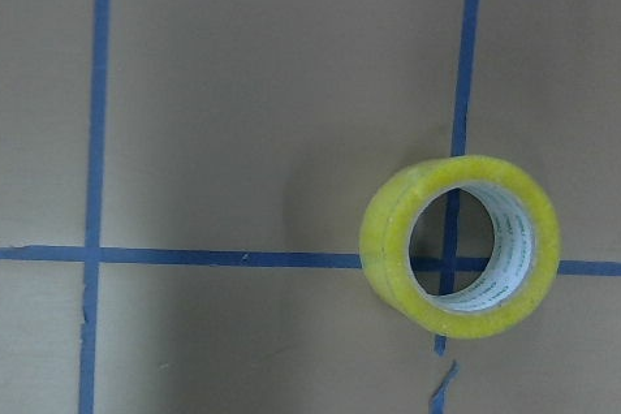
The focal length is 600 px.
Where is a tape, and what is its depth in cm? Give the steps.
Pixel: (521, 270)
Endpoints: (359, 246), (559, 246)
Size in the image = 559 - 359 = 200 px
True size ≈ 11.9 cm
Depth = focal length × true size / size in the image = 600 × 11.9 / 200 = 35.7 cm
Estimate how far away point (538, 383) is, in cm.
42.7
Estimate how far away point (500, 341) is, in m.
0.42
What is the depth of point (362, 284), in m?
0.41
